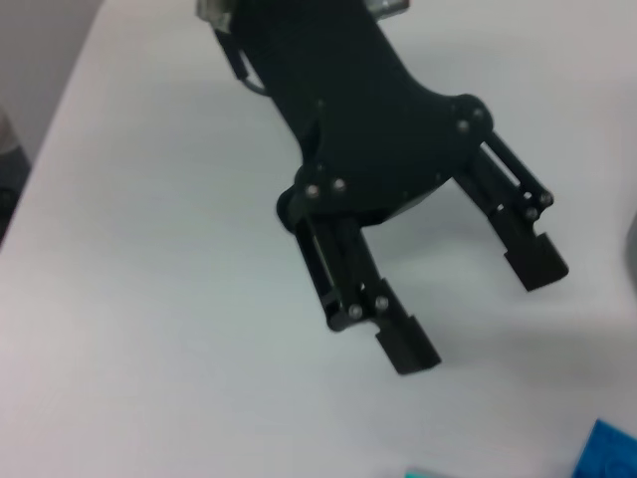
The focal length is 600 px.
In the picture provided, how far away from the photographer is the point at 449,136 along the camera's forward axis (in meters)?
0.176

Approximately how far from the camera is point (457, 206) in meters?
0.344

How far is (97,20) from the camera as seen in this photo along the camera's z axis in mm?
485

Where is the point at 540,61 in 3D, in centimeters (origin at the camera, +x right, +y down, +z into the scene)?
(15.9, -13.3, 44.5)

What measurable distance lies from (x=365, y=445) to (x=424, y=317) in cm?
7.1

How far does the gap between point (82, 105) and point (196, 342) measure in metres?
0.213

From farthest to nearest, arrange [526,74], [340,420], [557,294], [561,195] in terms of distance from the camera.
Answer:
[526,74], [561,195], [557,294], [340,420]

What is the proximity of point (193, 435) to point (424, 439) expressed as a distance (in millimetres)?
97

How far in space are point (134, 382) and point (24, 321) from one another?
69 mm

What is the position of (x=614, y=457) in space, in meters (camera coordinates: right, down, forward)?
(0.113, 0.084, 0.237)

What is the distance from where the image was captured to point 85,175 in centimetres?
36.2

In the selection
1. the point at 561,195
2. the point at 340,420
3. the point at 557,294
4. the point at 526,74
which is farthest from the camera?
the point at 526,74

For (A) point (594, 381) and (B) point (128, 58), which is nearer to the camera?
(A) point (594, 381)

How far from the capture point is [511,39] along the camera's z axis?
467 mm

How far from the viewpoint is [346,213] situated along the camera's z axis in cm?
17.6

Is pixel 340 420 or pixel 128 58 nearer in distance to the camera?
pixel 340 420

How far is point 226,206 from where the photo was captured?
1.130 feet

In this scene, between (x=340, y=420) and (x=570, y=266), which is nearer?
(x=340, y=420)

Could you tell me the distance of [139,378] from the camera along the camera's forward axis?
0.893ft

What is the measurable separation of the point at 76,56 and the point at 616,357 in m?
0.493

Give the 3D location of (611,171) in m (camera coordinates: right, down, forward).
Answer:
(0.171, -0.042, 0.363)

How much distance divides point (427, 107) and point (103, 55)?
352mm

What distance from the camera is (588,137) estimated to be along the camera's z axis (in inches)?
15.14
